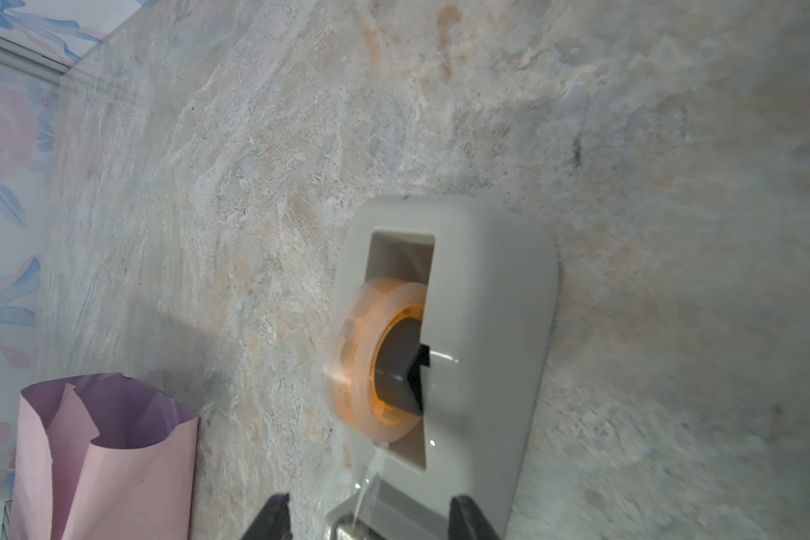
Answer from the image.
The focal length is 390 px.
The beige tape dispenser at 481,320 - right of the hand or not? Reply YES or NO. YES
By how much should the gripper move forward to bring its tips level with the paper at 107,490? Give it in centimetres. 9.4cm.
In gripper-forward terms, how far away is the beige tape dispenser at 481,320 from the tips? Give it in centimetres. 2.5cm from the fingertips.
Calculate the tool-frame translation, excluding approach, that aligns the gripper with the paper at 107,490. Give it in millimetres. Shift 148mm left and 108mm down.
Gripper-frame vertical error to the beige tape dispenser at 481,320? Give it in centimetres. Move the gripper 3.7cm up.
